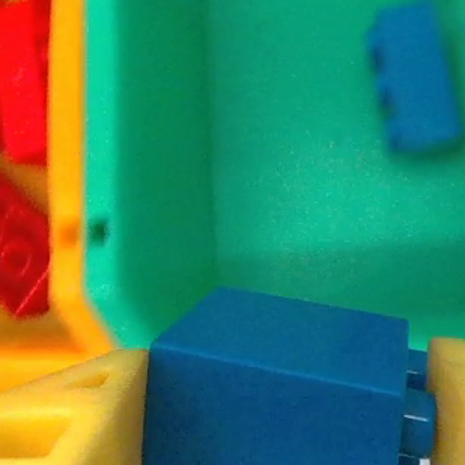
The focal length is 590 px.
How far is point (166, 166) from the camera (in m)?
0.188
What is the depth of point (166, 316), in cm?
17.6
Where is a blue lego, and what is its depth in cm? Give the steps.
Position in the image: (283, 411)
Edges: (146, 401), (434, 401)
Size in the image = 434 - 146 = 288 px
Physical size ≈ 4.1 cm
Distance from the camera = focal length * physical size / size in the image = 590 * 4.1 / 288 = 8.4 cm
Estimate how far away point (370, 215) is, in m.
0.214
